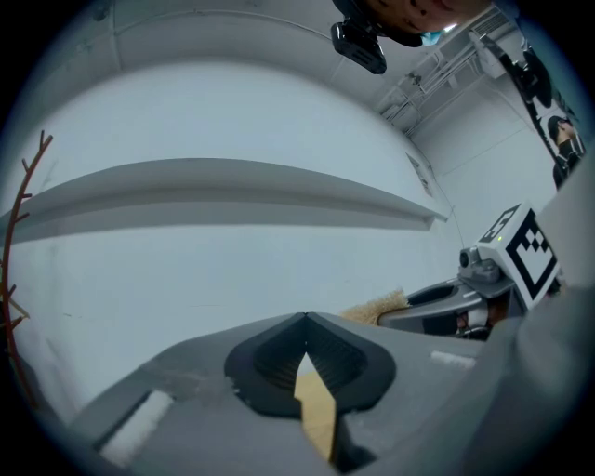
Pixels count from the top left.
does the camera sit more than 60in from point column 386, row 263
Nope.
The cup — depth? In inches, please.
I can't spot any cup.
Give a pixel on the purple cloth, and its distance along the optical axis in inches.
I don't see the purple cloth anywhere in the frame.
Where in the image do you see the brush, and how far from the camera (in inches)?
column 376, row 306, 5.6in
